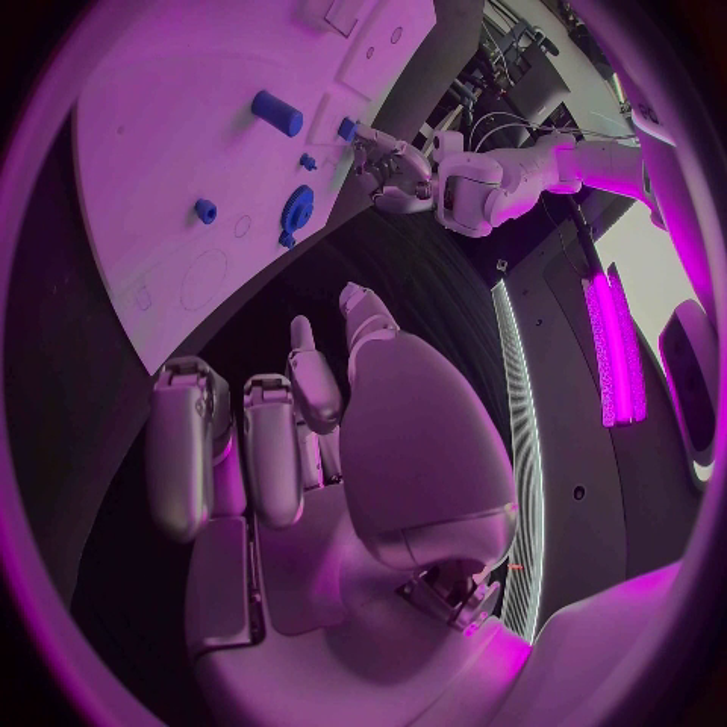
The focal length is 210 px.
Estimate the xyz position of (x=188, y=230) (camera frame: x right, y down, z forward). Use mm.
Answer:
(-137, -85, 118)

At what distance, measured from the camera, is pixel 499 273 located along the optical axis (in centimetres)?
260.5

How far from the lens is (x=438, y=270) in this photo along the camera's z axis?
1.552 m

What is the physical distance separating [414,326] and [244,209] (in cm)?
96.0

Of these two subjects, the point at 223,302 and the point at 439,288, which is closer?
the point at 223,302

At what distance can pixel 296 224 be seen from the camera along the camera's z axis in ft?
0.852

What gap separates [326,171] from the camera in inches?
10.07

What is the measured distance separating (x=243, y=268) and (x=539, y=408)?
2.193 m

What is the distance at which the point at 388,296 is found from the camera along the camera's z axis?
0.995 meters

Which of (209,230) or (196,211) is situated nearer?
(196,211)

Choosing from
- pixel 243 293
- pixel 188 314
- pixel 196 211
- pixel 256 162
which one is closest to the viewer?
pixel 196 211

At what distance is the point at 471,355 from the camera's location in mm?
1383

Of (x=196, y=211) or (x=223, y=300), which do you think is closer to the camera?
(x=196, y=211)

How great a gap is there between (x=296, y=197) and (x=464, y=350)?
137.8cm

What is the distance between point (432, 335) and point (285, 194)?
3.423 ft

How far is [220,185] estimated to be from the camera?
0.393ft

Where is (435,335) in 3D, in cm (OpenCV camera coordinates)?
(45.4, -13.0, 114.0)

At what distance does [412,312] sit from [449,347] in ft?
1.069

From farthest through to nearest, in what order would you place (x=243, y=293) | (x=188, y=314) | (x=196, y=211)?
1. (x=243, y=293)
2. (x=188, y=314)
3. (x=196, y=211)

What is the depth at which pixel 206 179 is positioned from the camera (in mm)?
103

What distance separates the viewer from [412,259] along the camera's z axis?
131.8 centimetres

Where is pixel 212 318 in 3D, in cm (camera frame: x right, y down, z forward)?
(-20.7, -5.1, 24.5)

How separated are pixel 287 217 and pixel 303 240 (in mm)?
135
